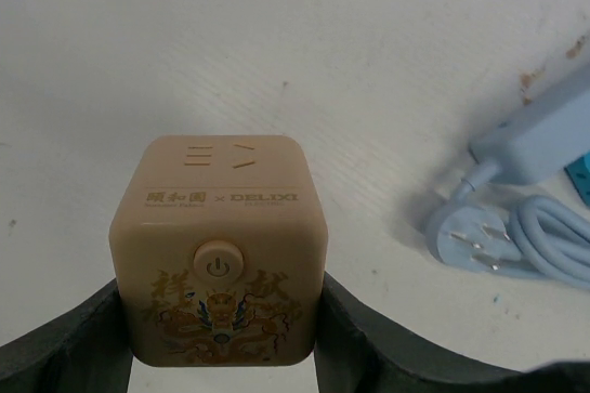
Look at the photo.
**Question:** How far should the jaws open to grab the beige cube socket?
**Answer:** The estimated width of the beige cube socket is 5 cm.

**Question:** Guess how far the beige cube socket is from the lens.
**Answer:** The camera's distance to the beige cube socket comes out to 10 cm.

